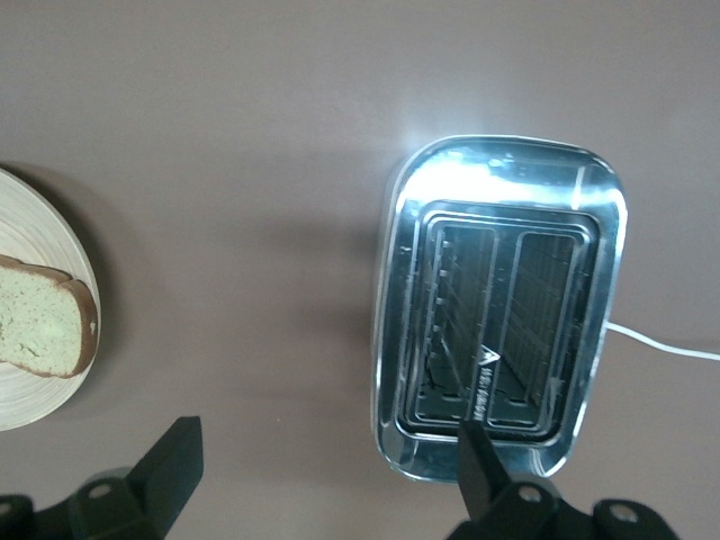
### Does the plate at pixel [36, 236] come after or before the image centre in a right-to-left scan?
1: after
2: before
1: after

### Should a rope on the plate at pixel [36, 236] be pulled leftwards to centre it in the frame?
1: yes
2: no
2: no

